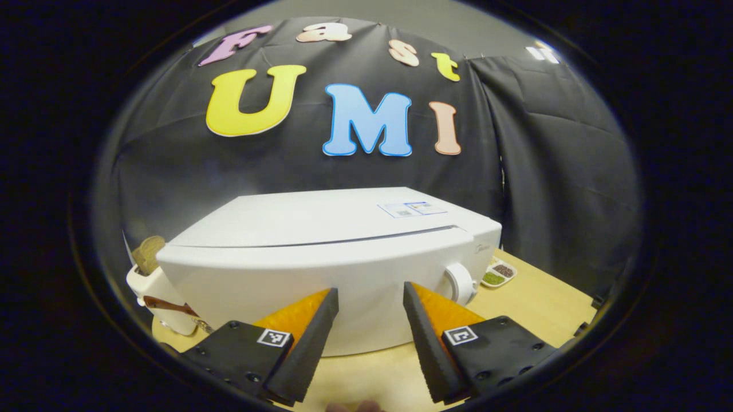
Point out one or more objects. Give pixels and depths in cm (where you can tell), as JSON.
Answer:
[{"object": "white appliance", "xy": [157, 294]}, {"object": "microwave oven", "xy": [332, 257], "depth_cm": 14.3}, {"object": "wooden table", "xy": [538, 303]}, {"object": "round knob", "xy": [460, 284], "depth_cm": 16.5}]

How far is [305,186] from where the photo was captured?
591 millimetres

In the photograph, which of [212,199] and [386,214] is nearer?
[386,214]

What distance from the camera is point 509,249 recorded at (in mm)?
838

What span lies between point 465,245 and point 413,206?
124 millimetres

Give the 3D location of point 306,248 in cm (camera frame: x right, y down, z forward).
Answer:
(-5.3, 4.0, 15.3)

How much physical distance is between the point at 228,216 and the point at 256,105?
0.474 metres

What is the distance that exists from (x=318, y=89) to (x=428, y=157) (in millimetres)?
563

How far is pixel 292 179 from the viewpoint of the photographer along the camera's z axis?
0.567 m

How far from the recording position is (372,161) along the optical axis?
0.672 m

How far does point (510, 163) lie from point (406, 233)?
1.037 m

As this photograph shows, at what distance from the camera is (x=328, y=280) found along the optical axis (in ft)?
0.468

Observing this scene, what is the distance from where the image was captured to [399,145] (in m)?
0.698

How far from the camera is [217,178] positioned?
0.433 metres

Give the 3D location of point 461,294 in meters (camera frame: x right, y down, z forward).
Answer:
(0.105, 0.107, 0.161)

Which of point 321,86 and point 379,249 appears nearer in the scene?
point 379,249

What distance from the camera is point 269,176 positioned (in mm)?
525

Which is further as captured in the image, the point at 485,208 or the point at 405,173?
the point at 485,208
